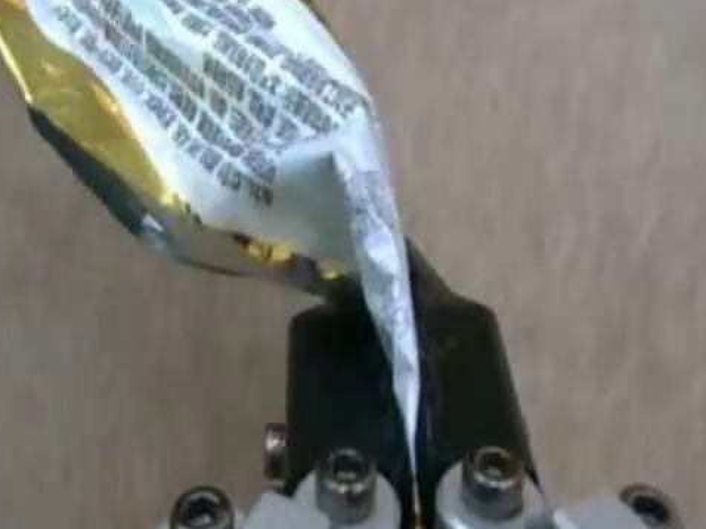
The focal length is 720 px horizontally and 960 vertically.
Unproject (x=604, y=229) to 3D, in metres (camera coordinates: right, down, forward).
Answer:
(0.099, -0.010, 0.292)

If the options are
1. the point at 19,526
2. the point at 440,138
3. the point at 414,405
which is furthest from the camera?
the point at 440,138

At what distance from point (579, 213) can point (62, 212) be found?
0.651ft

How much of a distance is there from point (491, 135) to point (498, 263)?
51 millimetres

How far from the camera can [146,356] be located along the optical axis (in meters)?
0.23

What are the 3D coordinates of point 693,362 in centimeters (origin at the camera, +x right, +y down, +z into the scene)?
(12.4, 2.7, 26.9)

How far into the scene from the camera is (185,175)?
11.7 centimetres

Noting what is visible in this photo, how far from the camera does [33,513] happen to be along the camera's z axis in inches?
7.94

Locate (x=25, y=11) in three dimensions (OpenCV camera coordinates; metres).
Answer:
(-0.058, -0.034, 0.125)

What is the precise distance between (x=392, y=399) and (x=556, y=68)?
254 mm

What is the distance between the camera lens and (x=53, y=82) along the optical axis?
123mm

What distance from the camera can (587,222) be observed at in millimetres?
293

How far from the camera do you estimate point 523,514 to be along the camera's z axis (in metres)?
0.09

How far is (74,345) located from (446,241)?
13.7cm

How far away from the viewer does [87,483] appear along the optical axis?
20.9 centimetres

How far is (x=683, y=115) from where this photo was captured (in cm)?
33.3

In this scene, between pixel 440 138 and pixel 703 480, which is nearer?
pixel 703 480

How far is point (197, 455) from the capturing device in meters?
0.22

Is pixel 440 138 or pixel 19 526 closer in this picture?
pixel 19 526

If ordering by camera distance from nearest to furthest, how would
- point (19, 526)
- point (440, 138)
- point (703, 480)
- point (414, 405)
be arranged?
point (414, 405) → point (19, 526) → point (703, 480) → point (440, 138)

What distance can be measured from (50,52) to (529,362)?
0.602 feet

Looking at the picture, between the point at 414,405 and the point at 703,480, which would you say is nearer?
the point at 414,405

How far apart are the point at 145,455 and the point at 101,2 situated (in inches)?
4.85
